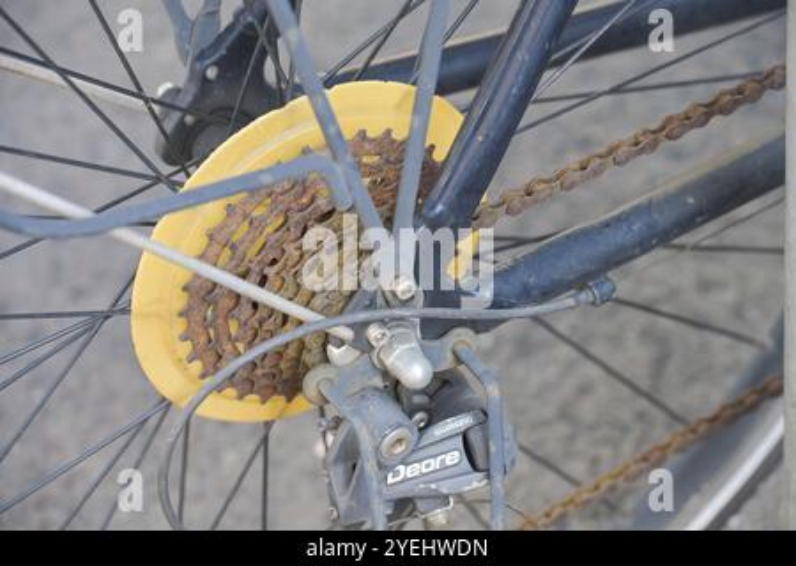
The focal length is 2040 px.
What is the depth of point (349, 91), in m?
0.738
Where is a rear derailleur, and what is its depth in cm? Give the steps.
Position in the image: (409, 428)
Endpoints: (367, 331), (494, 527)
Size in the image = sqrt((494 - 367)^2 + (527 - 331)^2) = 234 px
Real size: about 8.5 cm
Depth = focal length * real size / size in the image = 2040 * 8.5 / 234 = 74.1 cm
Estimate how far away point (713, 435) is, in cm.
97.0
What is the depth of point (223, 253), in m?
0.737
